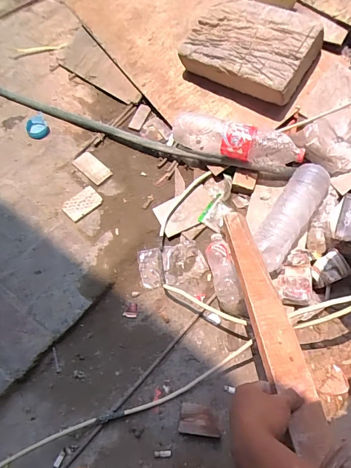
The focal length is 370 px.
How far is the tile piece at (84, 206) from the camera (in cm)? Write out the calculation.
Edge pixels: (66, 215), (97, 193)
True size ≈ 9.7 cm
Size in pixels = √((97 − 66)² + (215 − 193)²) = 38 px
Distance from the camera = focal length × true size ÷ size in pixels = 370 × 9.7 ÷ 38 = 94.4 cm
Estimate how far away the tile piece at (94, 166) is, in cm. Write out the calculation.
Edge pixels: (78, 156), (106, 180)
True size ≈ 9.8 cm
Size in pixels = √((106 − 78)² + (180 − 156)²) = 37 px
Distance from the camera = focal length × true size ÷ size in pixels = 370 × 9.8 ÷ 37 = 98.0 cm
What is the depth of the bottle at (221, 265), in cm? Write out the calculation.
Edge pixels: (213, 234), (231, 303)
True size ≈ 15.8 cm
Size in pixels = √((231 − 213)² + (303 − 234)²) = 71 px
Distance from the camera = focal length × true size ÷ size in pixels = 370 × 15.8 ÷ 71 = 82.3 cm
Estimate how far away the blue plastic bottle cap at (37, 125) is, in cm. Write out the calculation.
Edge pixels: (31, 116), (42, 138)
True size ≈ 7.1 cm
Size in pixels = √((42 − 31)² + (138 − 116)²) = 25 px
Distance from the camera = focal length × true size ÷ size in pixels = 370 × 7.1 ÷ 25 = 105.1 cm
